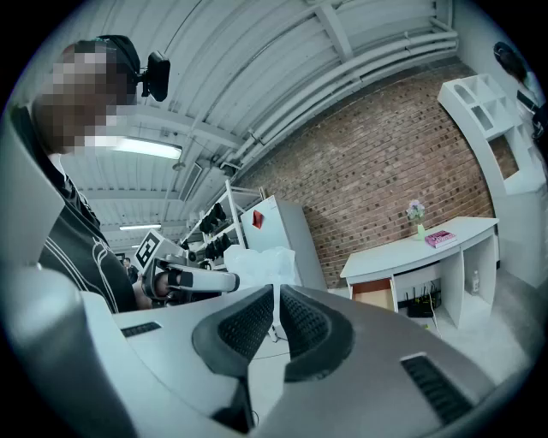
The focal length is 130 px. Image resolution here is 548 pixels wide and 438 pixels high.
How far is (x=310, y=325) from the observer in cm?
6.4

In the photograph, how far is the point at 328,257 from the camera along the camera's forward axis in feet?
5.063

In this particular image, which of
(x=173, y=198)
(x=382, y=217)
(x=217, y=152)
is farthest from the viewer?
(x=173, y=198)

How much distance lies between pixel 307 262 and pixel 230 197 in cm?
118.6

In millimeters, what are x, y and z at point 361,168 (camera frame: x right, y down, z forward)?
(1003, -589, 1278)

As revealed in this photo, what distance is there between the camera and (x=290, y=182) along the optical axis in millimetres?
1866

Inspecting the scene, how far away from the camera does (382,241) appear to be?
1164mm

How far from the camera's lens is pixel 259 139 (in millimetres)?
1795

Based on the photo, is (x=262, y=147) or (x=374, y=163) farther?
(x=262, y=147)

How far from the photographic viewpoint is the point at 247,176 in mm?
2449

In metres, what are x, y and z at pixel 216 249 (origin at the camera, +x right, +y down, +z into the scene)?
(-0.810, 0.421, 1.673)

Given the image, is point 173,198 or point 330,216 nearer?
point 330,216

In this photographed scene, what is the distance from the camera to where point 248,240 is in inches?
57.36

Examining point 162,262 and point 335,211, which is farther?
point 335,211

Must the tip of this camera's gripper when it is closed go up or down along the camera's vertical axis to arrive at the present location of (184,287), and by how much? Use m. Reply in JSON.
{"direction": "down", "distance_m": 0.040}

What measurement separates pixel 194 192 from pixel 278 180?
1.998m

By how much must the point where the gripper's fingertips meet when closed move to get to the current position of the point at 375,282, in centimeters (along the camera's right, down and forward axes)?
(76.8, 43.2, 67.1)

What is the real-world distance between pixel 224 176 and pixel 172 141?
1.163 metres

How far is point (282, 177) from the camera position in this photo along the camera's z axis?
1951 millimetres

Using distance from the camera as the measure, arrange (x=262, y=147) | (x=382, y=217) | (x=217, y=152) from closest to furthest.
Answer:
(x=382, y=217) → (x=262, y=147) → (x=217, y=152)

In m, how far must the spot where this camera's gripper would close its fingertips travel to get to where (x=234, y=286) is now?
0.077

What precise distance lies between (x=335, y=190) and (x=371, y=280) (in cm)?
107.2

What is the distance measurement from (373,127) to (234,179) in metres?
2.454

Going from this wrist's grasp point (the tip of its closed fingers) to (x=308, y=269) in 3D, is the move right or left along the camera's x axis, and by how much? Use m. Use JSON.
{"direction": "right", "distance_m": 0.360}

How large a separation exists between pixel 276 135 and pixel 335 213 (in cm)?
140.6

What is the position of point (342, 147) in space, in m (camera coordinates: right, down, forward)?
(0.840, -0.896, 1.398)

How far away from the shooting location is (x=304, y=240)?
1.428 meters
